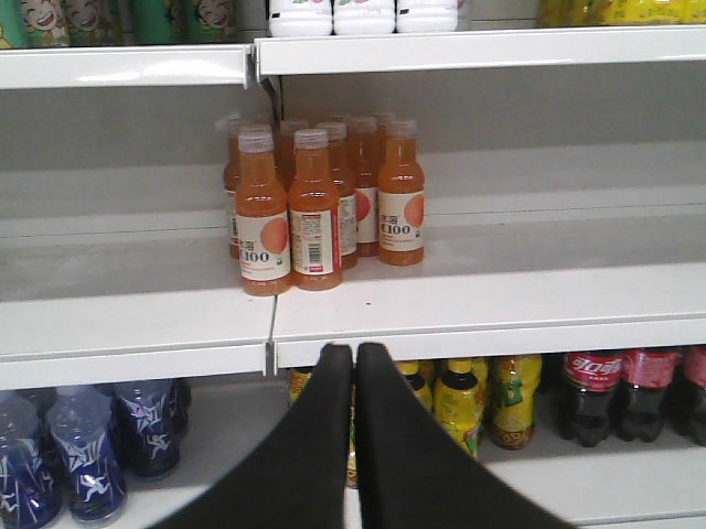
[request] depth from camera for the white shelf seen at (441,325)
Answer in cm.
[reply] Roughly 60.0 cm.
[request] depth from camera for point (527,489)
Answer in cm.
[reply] Roughly 76.1 cm.
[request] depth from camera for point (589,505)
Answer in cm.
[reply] Roughly 73.6 cm.
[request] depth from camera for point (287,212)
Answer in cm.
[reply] Roughly 67.1 cm.
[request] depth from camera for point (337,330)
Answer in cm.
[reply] Roughly 59.6 cm.
